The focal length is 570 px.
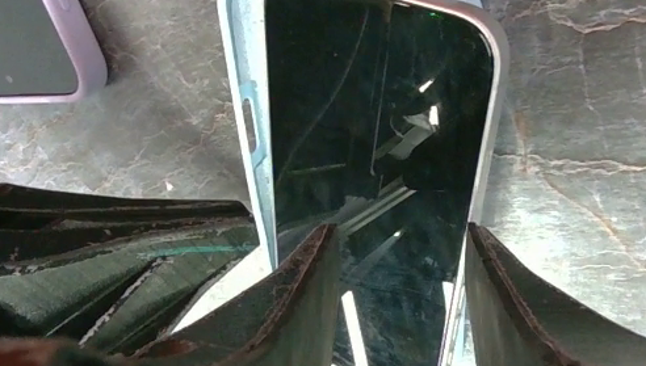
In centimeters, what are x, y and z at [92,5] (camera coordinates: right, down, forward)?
(-7.9, -6.2, 20.9)

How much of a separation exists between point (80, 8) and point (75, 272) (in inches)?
3.64

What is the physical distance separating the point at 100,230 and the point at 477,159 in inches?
4.49

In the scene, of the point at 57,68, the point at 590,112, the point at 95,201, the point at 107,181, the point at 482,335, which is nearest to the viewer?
the point at 482,335

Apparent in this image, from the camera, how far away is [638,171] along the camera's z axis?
13.8 cm

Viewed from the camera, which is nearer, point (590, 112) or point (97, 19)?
point (590, 112)

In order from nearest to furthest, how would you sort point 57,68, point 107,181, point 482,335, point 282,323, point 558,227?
point 282,323 → point 482,335 → point 558,227 → point 57,68 → point 107,181

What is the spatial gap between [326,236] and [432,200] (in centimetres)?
3.9

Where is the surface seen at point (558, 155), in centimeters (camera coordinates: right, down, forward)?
(6.5, -0.8, 14.8)

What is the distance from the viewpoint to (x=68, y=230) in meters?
0.18

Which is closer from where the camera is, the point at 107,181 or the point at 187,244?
the point at 187,244

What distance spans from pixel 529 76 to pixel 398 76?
0.03 meters

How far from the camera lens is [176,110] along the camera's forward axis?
0.710 ft

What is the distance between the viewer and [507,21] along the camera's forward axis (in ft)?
0.45

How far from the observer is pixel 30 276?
0.559 ft

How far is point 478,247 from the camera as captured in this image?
120 millimetres

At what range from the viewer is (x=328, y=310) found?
12.1cm

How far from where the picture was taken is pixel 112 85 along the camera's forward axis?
22.7 cm

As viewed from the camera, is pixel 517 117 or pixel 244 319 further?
pixel 517 117

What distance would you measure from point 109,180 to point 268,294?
184 mm

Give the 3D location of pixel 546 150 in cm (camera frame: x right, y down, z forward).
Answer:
(6.2, -0.9, 14.9)

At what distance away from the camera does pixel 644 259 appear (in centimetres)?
15.1

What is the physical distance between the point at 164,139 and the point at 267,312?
5.99 inches
